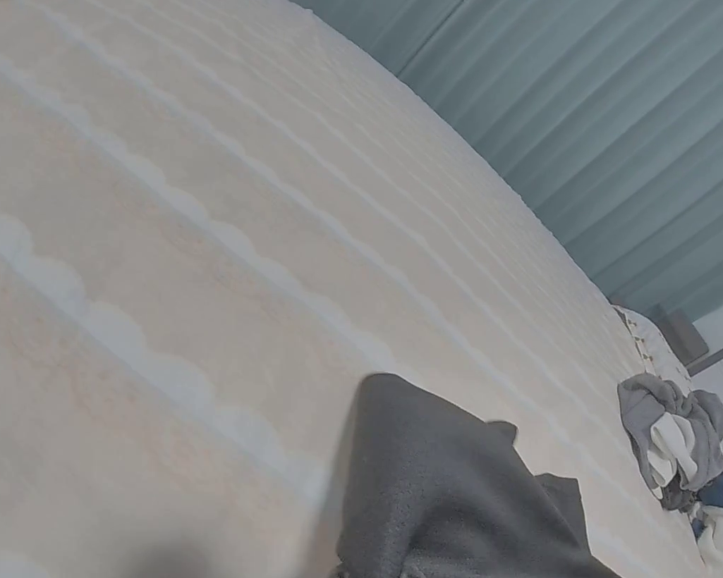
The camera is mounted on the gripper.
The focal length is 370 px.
Q: Am I right that pixel <166, 206> is closer to the camera than pixel <485, 263>, or not?
(1) No
(2) Yes
A: 2
Q: Of pixel <129, 497> and pixel <306, 330>, which has the smaller depth?
(1) pixel <306, 330>
(2) pixel <129, 497>
A: 2
Q: is pixel <556, 182> further away than 20 inches from cam
(1) Yes
(2) No
A: 1
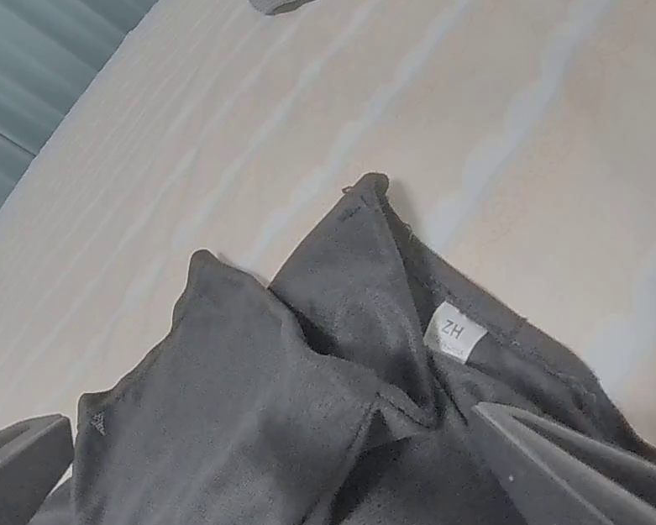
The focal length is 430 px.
Q: Am I right that pixel <491, 228> is closer to the camera than pixel <534, 457>, or not?
(1) Yes
(2) No
A: 2
Q: Of pixel <450, 321> and pixel <291, 285>, which has the smaller depth?
(1) pixel <291, 285>
(2) pixel <450, 321>
A: 2
Q: is pixel <573, 107> further away than 10 inches from cam
(1) Yes
(2) No
A: 2
